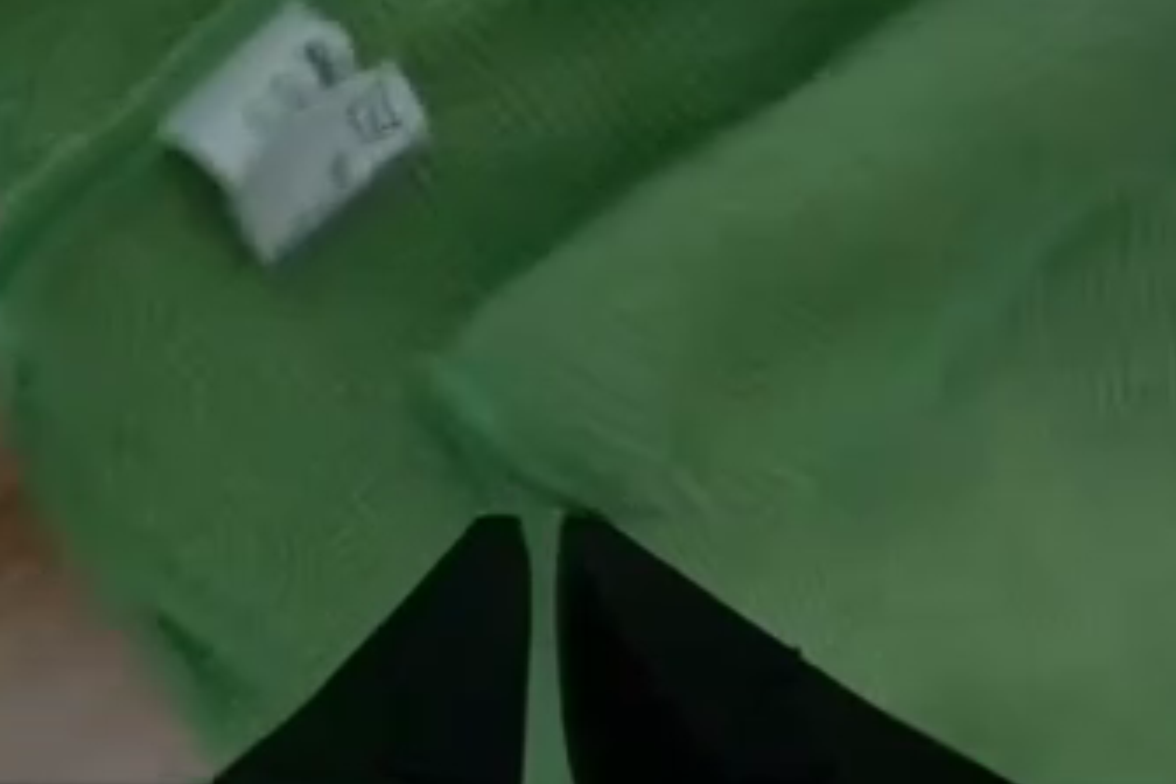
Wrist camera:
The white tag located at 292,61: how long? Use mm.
21 millimetres

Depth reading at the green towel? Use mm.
141 millimetres

